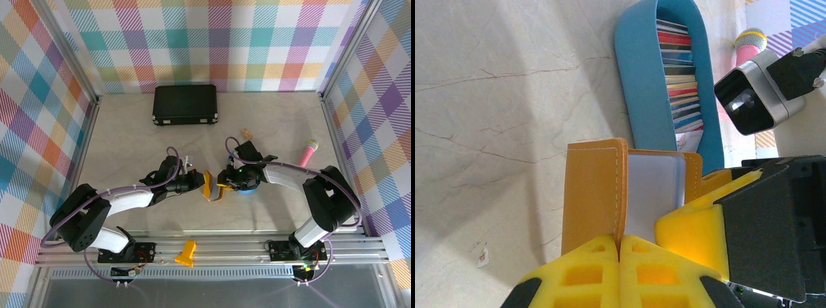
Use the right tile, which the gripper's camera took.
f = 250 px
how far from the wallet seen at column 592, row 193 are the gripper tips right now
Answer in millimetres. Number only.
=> 25
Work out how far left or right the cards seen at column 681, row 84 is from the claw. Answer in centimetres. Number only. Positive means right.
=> +6.0
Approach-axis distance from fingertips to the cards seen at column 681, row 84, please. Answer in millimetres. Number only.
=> 170
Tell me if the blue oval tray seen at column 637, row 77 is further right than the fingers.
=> yes
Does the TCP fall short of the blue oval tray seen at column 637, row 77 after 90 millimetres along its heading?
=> yes
